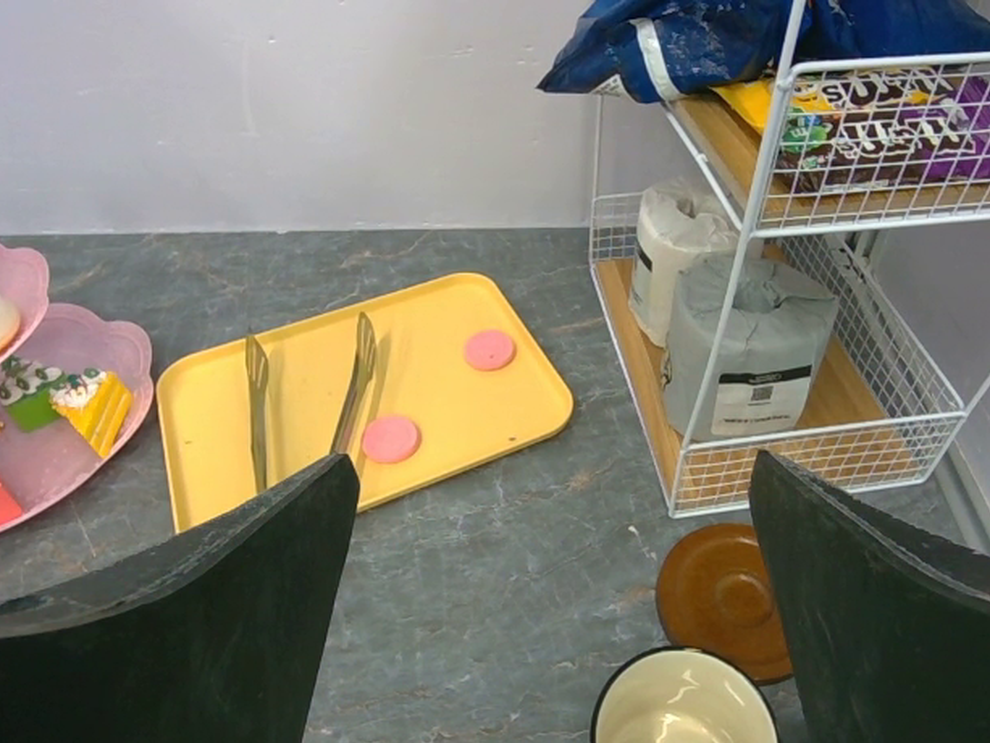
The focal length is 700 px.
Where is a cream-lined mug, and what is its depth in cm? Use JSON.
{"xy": [680, 714], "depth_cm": 38.7}
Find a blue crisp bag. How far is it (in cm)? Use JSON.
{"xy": [651, 49], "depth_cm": 38.8}
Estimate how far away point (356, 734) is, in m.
0.40
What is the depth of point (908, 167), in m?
0.33
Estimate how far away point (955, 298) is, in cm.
55.0
